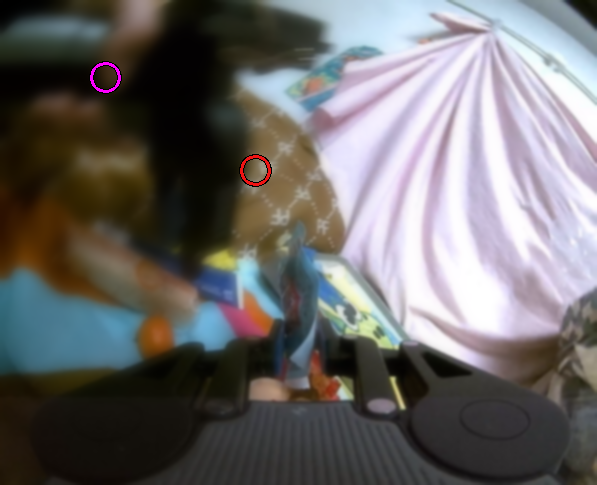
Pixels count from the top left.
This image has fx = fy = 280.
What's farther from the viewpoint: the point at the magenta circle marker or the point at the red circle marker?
Comparing the point at the magenta circle marker with the point at the red circle marker, the object at greater depth is the point at the red circle marker.

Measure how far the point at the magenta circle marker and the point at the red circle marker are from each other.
The straight-line distance between the point at the magenta circle marker and the point at the red circle marker is 358 mm.

